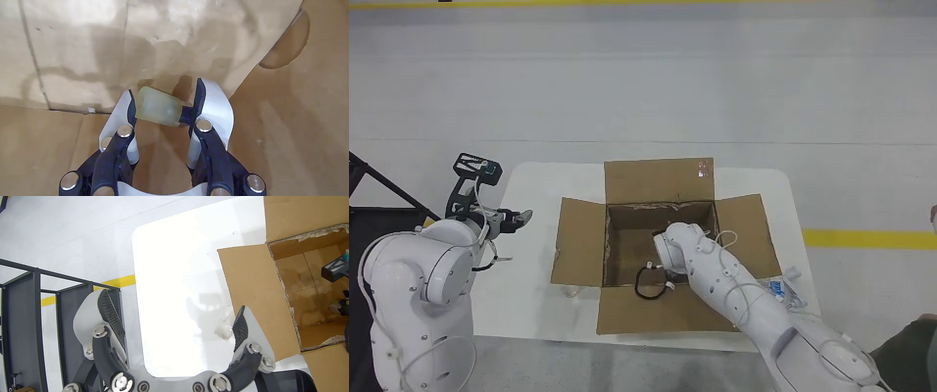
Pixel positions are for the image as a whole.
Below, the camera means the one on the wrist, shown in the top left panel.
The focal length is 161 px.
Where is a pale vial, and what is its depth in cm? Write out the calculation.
Pixel: (156, 109)
Edges: (154, 122), (161, 91)
Size in pixels = √((161 − 154)² + (122 − 91)²) = 32 px
Actual size ≈ 2.5 cm
Depth = focal length × actual size / size in pixels = 161 × 2.5 / 32 = 12.6 cm
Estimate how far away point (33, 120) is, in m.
0.131
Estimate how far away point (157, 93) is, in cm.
12.6
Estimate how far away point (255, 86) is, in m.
0.132
